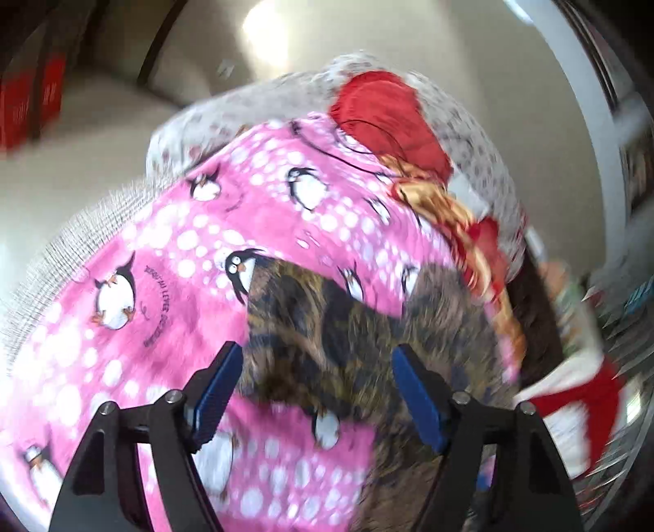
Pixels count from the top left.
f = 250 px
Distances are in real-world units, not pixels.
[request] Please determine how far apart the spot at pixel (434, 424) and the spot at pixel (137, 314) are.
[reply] 166 mm or so.
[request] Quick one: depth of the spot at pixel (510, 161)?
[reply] Looks like 912 mm.
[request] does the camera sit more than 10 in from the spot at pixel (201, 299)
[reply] no
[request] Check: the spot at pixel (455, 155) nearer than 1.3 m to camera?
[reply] yes
